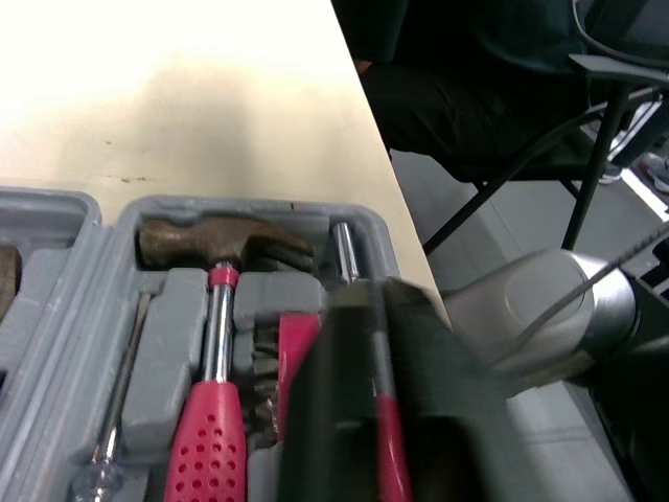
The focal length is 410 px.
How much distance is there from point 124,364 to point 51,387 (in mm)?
19

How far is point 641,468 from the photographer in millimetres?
236

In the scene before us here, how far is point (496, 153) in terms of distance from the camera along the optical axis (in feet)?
2.688

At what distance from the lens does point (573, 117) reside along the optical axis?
0.771m

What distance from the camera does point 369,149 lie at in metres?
0.247

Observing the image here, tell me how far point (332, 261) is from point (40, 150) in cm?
16.0

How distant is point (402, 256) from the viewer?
0.188 meters

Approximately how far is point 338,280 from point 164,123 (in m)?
0.146

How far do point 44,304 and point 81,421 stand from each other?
1.80 inches

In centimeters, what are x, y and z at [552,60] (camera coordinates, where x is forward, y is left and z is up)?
(73.1, -38.8, 35.2)

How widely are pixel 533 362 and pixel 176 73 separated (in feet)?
1.027

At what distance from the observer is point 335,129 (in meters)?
0.256

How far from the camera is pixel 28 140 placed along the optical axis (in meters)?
0.209

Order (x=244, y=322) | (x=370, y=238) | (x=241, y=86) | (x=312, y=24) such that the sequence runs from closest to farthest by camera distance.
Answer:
(x=244, y=322)
(x=370, y=238)
(x=241, y=86)
(x=312, y=24)

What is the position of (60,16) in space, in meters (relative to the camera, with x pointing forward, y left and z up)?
(0.316, 0.216, 0.187)

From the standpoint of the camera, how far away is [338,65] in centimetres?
32.4

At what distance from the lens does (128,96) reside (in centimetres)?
24.9

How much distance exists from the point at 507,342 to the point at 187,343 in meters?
0.230

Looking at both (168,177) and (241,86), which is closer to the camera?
(168,177)

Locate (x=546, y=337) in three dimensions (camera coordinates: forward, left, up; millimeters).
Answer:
(272, -139, -54)

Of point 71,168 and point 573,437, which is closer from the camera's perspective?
point 71,168

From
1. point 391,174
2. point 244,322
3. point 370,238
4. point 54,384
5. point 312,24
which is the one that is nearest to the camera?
point 54,384

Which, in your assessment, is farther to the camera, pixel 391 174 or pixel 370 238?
pixel 391 174
